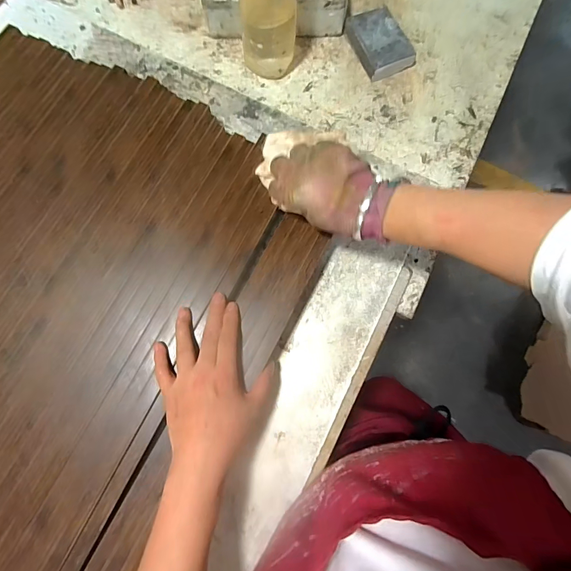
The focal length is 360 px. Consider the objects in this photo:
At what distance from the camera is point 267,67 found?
509mm

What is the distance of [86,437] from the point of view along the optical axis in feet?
1.210

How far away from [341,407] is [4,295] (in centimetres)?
39.4

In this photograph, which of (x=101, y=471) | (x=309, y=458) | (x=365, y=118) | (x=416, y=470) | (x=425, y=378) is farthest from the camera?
(x=425, y=378)

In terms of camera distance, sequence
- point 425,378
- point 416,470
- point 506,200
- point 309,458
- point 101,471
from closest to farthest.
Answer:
1. point 416,470
2. point 506,200
3. point 101,471
4. point 309,458
5. point 425,378

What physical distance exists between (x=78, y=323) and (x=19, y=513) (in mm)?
183

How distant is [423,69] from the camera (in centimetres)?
54.4

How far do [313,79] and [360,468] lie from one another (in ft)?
1.702

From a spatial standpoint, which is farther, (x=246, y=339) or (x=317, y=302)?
(x=317, y=302)

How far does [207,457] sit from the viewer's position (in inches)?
12.64

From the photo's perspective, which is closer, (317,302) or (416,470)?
(416,470)

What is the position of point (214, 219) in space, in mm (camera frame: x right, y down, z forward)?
(-82, -77, 416)

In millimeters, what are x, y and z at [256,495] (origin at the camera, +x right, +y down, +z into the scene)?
(-31, 227, 398)

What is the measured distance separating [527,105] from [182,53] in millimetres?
1708

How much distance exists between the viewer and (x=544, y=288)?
0.258 meters

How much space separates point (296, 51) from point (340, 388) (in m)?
0.501

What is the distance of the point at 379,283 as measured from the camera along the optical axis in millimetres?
453

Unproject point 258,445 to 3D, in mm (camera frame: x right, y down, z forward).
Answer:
(-31, 178, 408)

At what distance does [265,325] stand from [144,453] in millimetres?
174

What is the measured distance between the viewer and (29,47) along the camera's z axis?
457 mm

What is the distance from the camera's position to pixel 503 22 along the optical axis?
56.9 centimetres

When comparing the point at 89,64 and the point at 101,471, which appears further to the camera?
the point at 89,64

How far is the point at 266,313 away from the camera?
400mm
